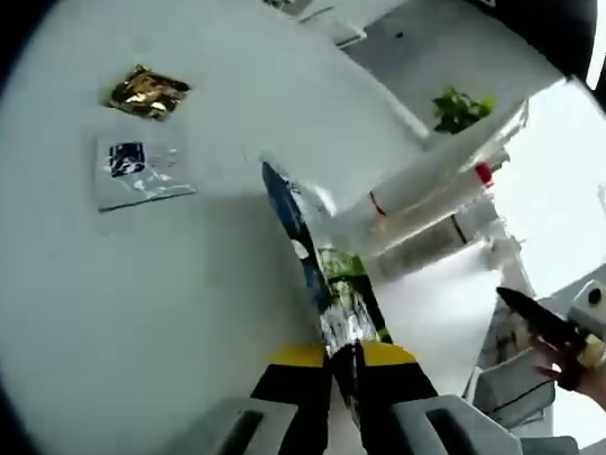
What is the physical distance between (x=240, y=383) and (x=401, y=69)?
9.933 ft

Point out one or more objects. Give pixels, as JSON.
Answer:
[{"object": "clear packet", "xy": [140, 171]}, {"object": "flat green-and-blue sachet", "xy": [330, 284]}, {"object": "gold packet", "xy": [147, 91]}, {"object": "white bench", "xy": [89, 324]}]

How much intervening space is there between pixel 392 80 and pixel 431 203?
2810 millimetres

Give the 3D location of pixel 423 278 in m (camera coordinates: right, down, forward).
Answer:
(0.147, 0.062, 0.260)

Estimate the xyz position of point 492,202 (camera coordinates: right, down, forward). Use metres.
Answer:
(0.142, -0.021, 0.138)

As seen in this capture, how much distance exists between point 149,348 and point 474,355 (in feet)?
1.36

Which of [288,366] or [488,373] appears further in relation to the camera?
[488,373]

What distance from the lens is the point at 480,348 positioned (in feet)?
0.97

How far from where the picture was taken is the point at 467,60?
158.1 cm

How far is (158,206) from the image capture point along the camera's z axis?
112mm

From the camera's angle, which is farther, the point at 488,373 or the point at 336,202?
the point at 488,373

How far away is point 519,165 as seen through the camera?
4.617 ft

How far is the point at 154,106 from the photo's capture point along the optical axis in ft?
0.44

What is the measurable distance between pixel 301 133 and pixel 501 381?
1.09 metres

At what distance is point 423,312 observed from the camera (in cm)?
22.2

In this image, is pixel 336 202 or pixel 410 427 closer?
pixel 410 427

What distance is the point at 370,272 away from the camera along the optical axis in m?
0.20

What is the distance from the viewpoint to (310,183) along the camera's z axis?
0.675ft
